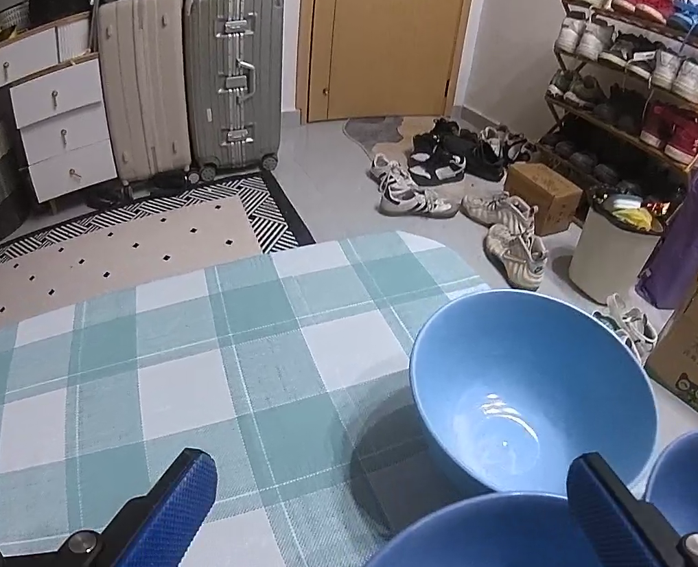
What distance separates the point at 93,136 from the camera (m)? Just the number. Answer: 1.52
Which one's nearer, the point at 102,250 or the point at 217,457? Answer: point at 217,457
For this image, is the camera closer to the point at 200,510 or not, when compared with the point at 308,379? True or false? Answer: True.
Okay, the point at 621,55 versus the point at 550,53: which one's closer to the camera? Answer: point at 621,55
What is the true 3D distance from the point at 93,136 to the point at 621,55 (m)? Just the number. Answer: 2.28
